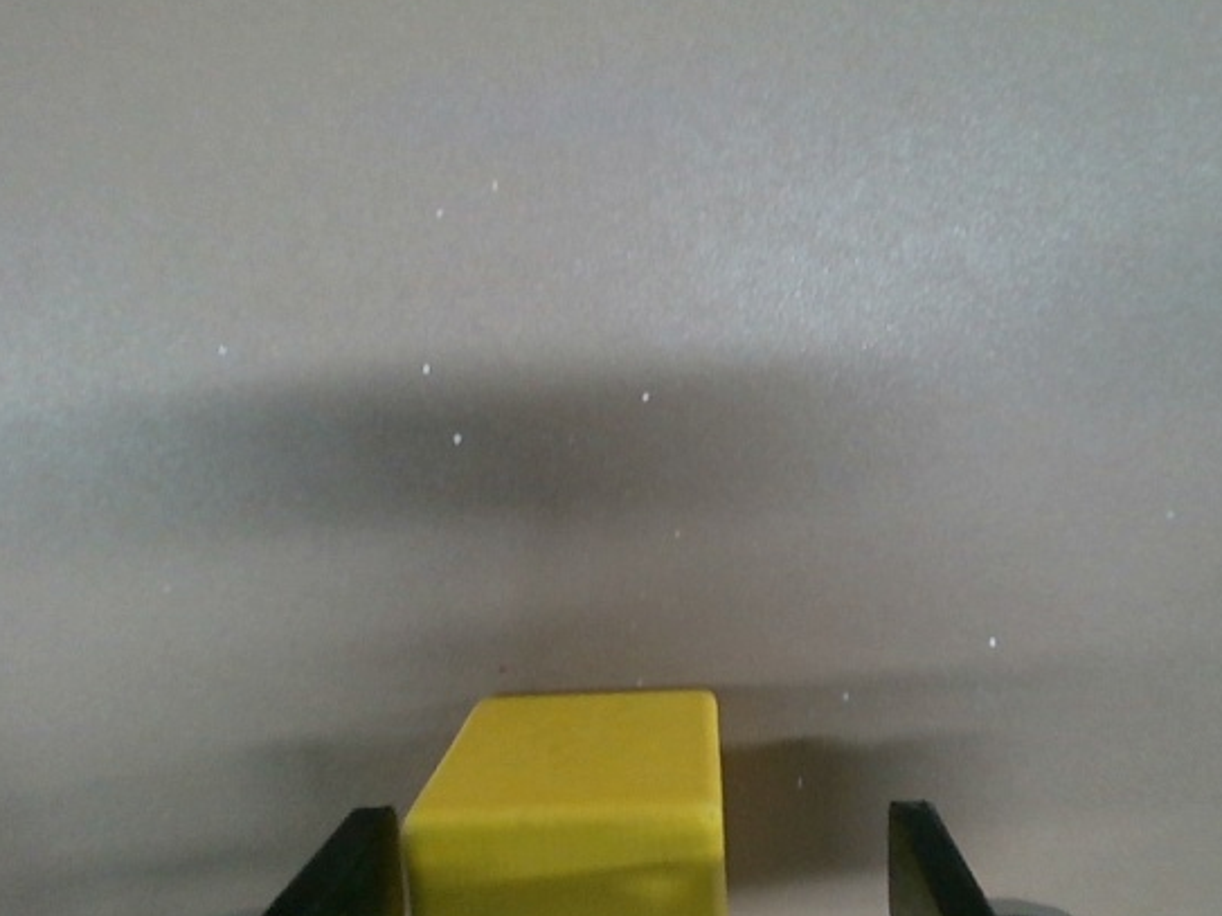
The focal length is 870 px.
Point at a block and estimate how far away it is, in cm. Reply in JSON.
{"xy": [565, 827], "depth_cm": 13.5}
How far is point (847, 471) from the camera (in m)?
0.172
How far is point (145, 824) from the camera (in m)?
0.185
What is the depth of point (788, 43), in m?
0.157
